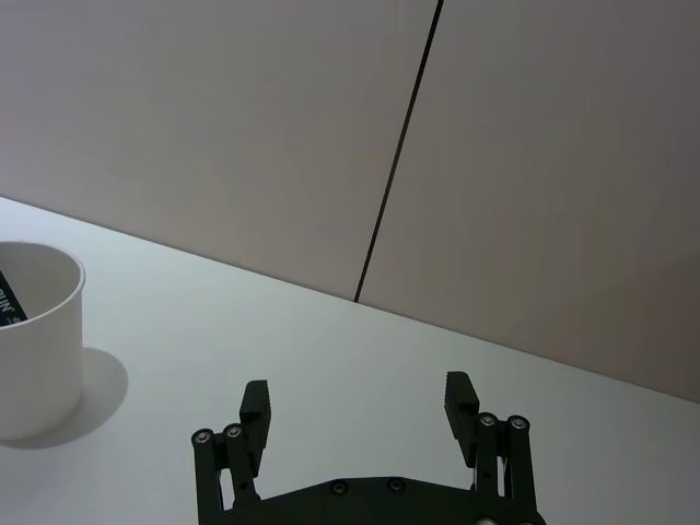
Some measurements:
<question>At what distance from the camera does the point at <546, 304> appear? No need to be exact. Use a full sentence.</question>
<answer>The z-distance from the camera to the point at <546, 304> is 446 millimetres.</answer>
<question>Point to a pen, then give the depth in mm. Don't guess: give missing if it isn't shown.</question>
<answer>missing</answer>
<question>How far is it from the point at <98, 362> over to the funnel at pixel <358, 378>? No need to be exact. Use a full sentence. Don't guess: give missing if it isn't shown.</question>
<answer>missing</answer>
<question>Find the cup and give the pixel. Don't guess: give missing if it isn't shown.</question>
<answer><36, 338></answer>
